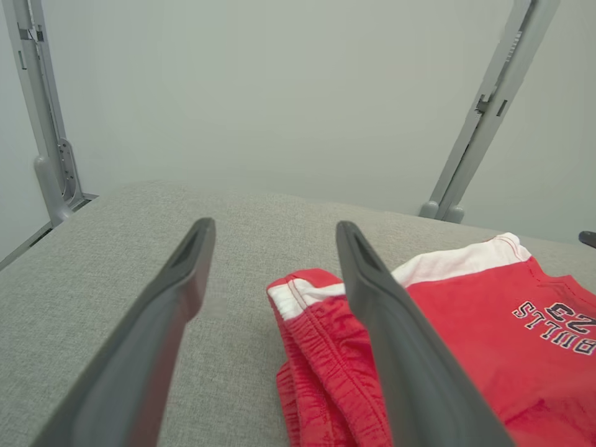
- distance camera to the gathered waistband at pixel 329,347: 17.8 centimeters.
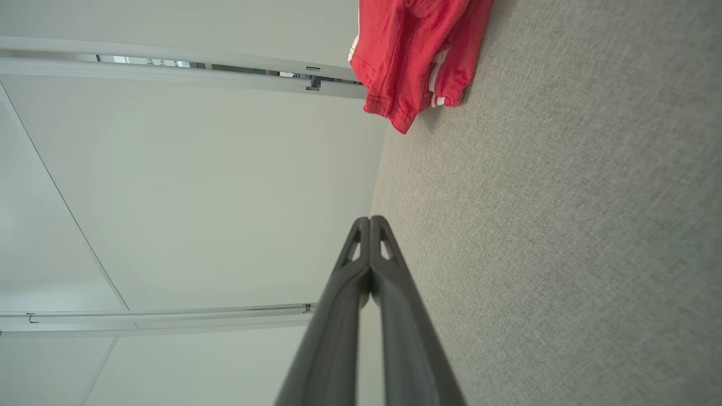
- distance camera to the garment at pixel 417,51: 21.2 centimeters.
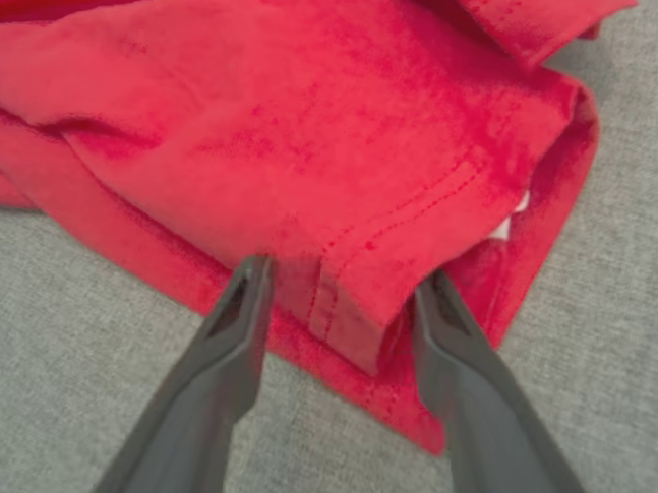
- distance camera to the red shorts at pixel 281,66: 13.5 centimeters.
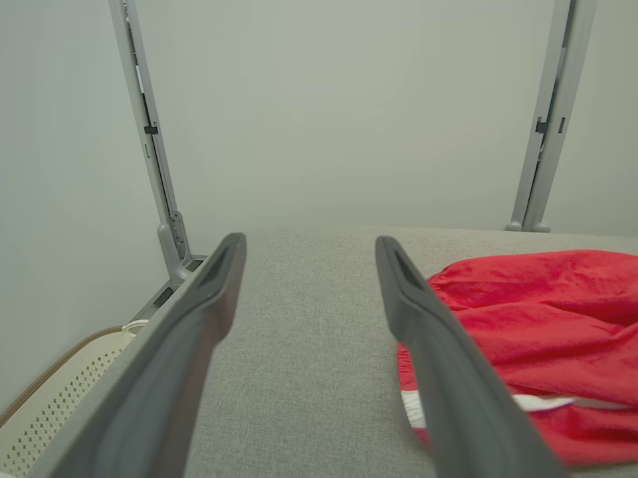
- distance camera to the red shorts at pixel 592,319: 27.9 centimeters.
